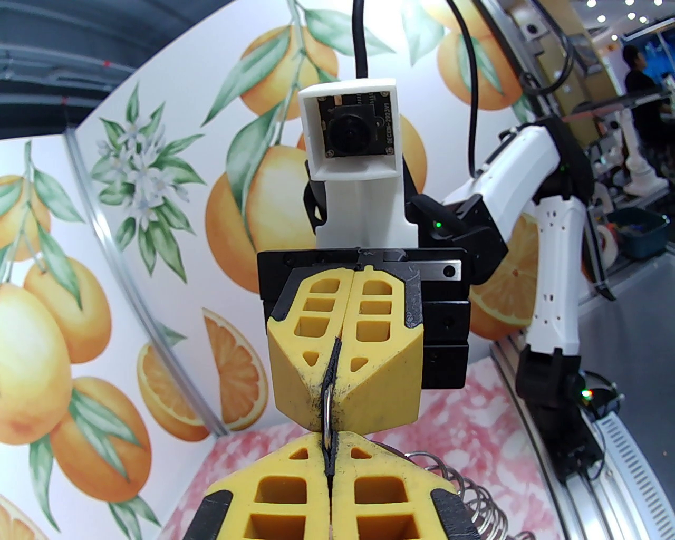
(1) I'd like the distance from the camera to pixel (590, 479).
Solution: ~277 mm
(2) Could you work out the distance between pixel (590, 479) and pixel (369, 117)?
Solution: ~461 mm
(3) Farther one, pixel (475, 420) or pixel (599, 433)?
Solution: pixel (475, 420)
(4) Looking at this photo, is pixel (369, 117) farther from the camera than pixel (218, 214)? Yes or no?
Solution: no
(5) How much farther into the scene does pixel (451, 464) lie than pixel (275, 513)?
Solution: ~394 mm
